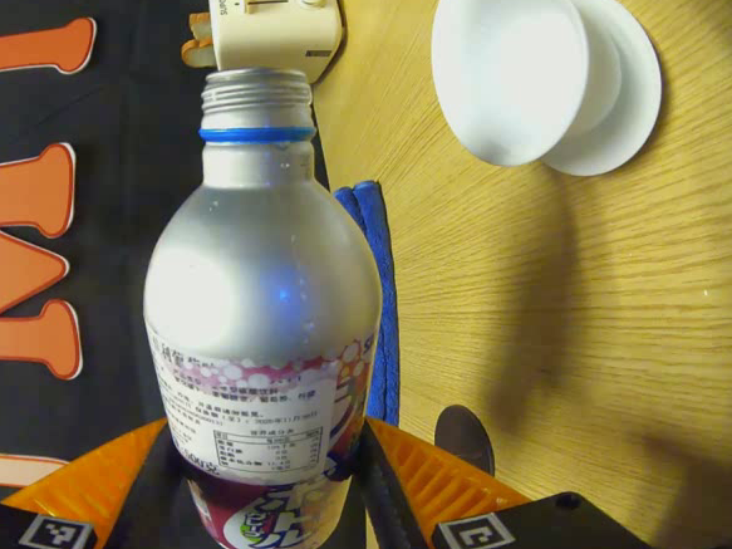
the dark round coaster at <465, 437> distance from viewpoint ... 27.1 cm
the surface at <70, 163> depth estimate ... 42.0 cm
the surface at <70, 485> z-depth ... 7.5 cm
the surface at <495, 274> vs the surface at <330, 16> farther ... The surface at <330, 16>
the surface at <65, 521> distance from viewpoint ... 5.6 cm
